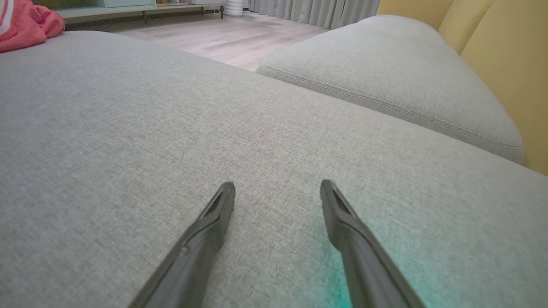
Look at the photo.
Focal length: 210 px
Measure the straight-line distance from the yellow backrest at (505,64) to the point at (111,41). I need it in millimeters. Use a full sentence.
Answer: The straight-line distance between the yellow backrest at (505,64) and the point at (111,41) is 971 mm.
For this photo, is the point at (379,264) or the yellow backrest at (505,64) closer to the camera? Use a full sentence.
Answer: Weighing the point at (379,264) against the yellow backrest at (505,64) for camera distance, the nearer is the point at (379,264).
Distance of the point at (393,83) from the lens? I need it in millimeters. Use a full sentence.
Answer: The estimated depth of the point at (393,83) from the camera is 397 mm.
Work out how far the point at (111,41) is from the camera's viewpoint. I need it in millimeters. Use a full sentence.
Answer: The point at (111,41) has a depth from the camera of 295 mm.
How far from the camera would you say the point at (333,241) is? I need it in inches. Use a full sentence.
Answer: In camera coordinates, the point at (333,241) has a depth of 3.4 in.
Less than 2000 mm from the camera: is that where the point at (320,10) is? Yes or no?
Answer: No
